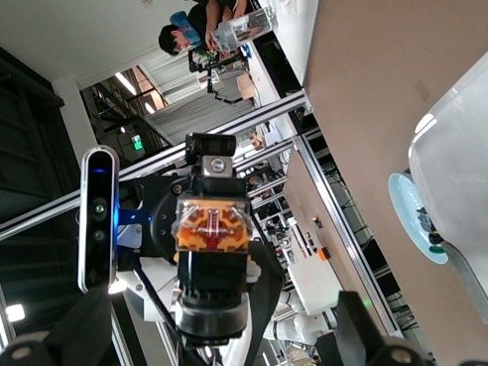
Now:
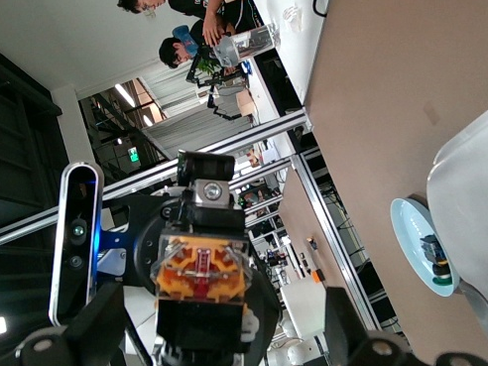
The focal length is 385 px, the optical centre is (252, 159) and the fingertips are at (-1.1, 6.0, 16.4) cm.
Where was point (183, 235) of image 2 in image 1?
[196, 199]
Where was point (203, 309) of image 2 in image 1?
[215, 258]
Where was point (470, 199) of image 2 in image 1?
[443, 166]
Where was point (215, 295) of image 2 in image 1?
[224, 246]
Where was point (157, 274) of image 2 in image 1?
[176, 231]
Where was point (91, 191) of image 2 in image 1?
[109, 173]
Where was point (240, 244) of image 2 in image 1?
[242, 204]
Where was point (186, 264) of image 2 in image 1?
[200, 222]
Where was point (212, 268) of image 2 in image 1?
[221, 225]
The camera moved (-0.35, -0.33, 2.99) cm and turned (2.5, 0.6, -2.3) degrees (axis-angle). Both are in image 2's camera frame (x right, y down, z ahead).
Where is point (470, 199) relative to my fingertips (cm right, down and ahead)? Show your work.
Match in image 1: (443, 166)
Lens distortion: small
With the camera's turn undone = (443, 166) rotated by (-2.5, -0.6, 2.3) degrees = (438, 190)
Disparity in x = 438 − 470 = -32 px
Pixels from centre = 438 − 252 = 186 px
Depth = (focal length × move right − pixels from centre × move ahead) ÷ disparity = (385 × (-0.35) − 186 × 2.99) ÷ (-32) = (-134.75 − 556.14) ÷ (-32) = -690.89 ÷ (-32) = 21.6 cm
Right of the camera ≈ 12.4 cm
Down from the camera ≈ 2.3 cm
From the fingertips = (right, down, depth) − fingertips = (12.4, 2.3, 21.6) − (-1.1, 6.0, 16.4) = (13.5, -3.7, 5.2) cm
Would the fingertips close on that exact spot? no
